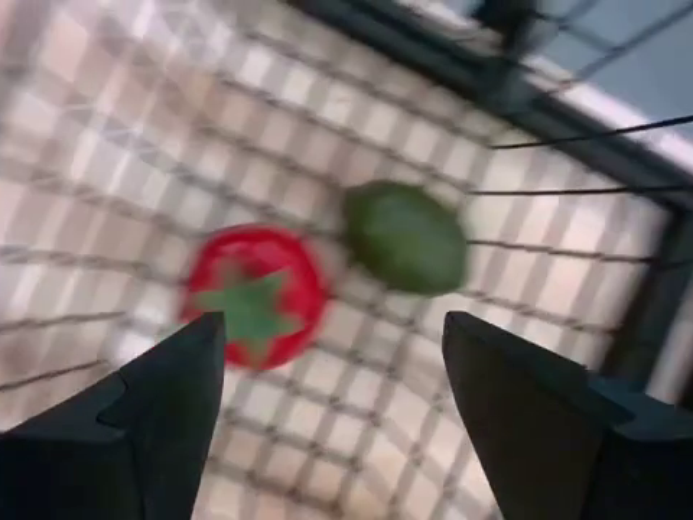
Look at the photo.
The spot at (205, 139) is how far from the red tomato at (254, 295)?
(a) 10.9 cm
(b) 7.1 cm
(c) 4.7 cm
(d) 3.1 cm
a
The spot at (207, 421) nearer to the lens than the red tomato at (254, 295)?
(a) Yes
(b) No
a
Report the depth value at the spot at (376, 169).
(a) 13.3 cm
(b) 26.7 cm
b
Give me the depth of the spot at (110, 96).
(a) 24.2 cm
(b) 50.0 cm
a
What's the camera depth reading for the spot at (445, 133)?
(a) 27.4 cm
(b) 19.5 cm
a
